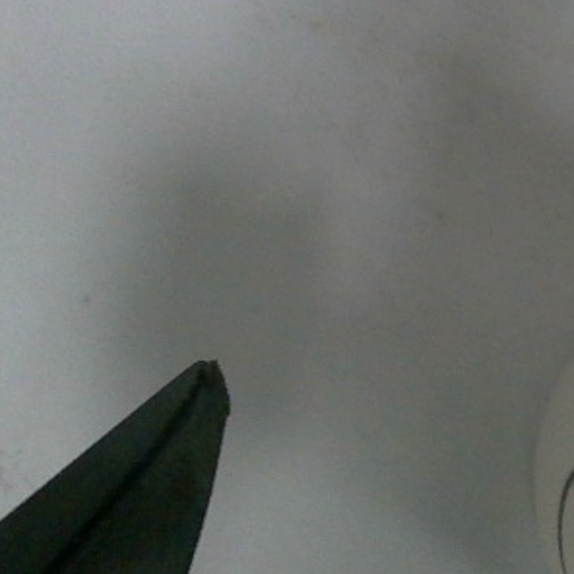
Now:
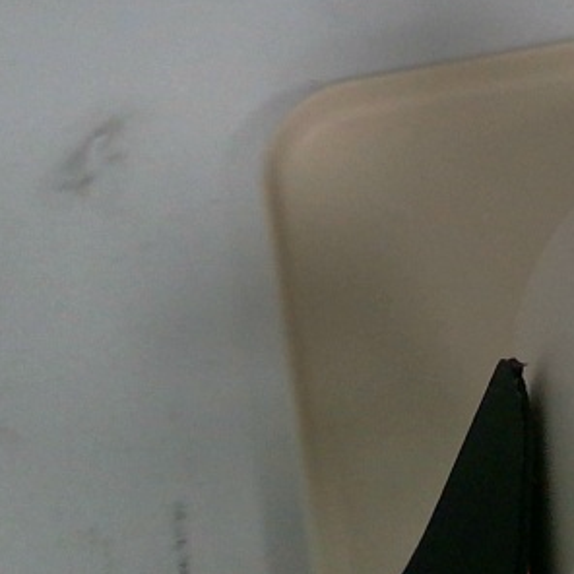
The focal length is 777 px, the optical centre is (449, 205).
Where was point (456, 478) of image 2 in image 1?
on the gripper
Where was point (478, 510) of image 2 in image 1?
on the gripper
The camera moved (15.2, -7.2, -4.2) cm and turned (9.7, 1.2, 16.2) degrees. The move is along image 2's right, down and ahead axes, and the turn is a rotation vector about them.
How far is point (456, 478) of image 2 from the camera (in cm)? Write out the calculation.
In image 1: it moves with the camera, so can't triangulate
Depth ≈ 7.7 cm
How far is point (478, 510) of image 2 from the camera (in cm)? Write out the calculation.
In image 1: it moves with the camera, so can't triangulate
Depth ≈ 7.2 cm
